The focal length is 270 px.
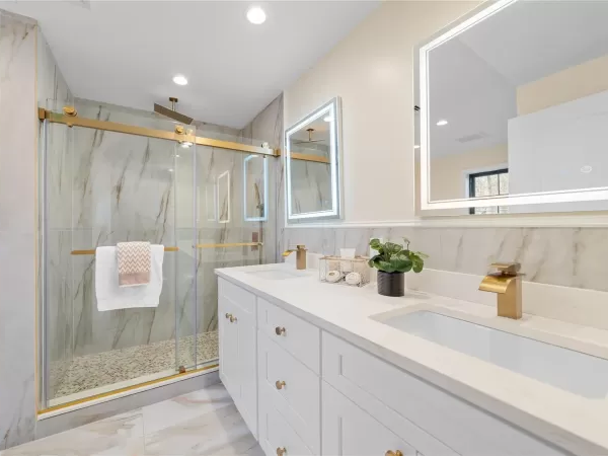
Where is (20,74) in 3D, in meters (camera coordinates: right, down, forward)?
(-1.54, -0.83, 1.36)

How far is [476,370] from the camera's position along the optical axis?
556 mm

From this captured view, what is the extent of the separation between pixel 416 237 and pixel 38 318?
209cm

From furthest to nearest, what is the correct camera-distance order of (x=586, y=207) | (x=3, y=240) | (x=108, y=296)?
(x=108, y=296)
(x=3, y=240)
(x=586, y=207)

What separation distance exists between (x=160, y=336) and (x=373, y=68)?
102 inches

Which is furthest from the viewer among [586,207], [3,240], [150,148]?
[150,148]

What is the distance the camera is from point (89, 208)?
194 cm

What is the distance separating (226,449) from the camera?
1.41 m

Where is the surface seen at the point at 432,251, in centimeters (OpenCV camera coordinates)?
(54, 10, 123)

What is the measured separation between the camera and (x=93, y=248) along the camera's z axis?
5.98 ft

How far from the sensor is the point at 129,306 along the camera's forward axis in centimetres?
182

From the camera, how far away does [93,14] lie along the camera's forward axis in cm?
140

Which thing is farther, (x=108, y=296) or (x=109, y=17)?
(x=108, y=296)

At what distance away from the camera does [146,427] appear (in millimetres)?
1528

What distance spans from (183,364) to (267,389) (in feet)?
3.63

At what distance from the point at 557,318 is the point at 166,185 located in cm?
232

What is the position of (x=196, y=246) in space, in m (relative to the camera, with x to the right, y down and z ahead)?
(-0.88, 0.15, 2.14)

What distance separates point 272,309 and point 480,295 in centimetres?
80

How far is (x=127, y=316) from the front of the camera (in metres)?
2.25

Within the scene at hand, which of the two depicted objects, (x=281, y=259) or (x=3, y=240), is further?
(x=281, y=259)

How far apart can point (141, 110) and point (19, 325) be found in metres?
2.00

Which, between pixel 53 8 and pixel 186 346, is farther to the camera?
pixel 186 346

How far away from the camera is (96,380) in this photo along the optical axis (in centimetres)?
176
